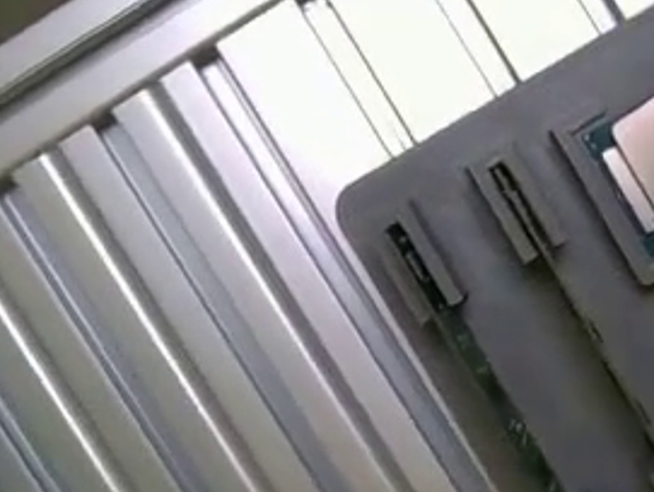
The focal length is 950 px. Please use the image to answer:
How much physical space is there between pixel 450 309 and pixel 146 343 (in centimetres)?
10.6

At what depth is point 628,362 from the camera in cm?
29.4

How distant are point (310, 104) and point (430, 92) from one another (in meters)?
0.040

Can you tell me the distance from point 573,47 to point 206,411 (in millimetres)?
172

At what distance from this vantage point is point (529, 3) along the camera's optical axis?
307 mm

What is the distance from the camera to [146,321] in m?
0.332

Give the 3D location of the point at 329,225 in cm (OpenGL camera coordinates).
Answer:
(0.2, 0.7, -31.9)

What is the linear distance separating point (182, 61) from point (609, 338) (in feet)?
0.553

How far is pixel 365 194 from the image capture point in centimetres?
31.1

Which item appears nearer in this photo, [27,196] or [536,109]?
[536,109]

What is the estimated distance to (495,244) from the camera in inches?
11.88

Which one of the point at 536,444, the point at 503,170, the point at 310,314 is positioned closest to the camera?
the point at 503,170

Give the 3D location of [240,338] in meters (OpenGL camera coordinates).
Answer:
(-0.028, -0.031, -0.327)

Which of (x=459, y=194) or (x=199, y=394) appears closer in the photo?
(x=459, y=194)

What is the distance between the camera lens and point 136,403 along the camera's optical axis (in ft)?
1.094

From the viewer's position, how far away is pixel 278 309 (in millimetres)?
324

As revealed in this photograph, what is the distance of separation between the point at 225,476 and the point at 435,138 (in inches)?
5.24

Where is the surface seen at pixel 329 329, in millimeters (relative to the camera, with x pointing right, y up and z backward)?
(1, -28, -320)

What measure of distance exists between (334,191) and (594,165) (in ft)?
0.282

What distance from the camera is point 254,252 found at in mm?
326

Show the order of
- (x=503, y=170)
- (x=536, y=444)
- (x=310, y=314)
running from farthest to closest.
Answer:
(x=310, y=314) → (x=536, y=444) → (x=503, y=170)

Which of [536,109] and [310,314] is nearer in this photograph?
[536,109]

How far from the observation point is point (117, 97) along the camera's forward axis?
333mm
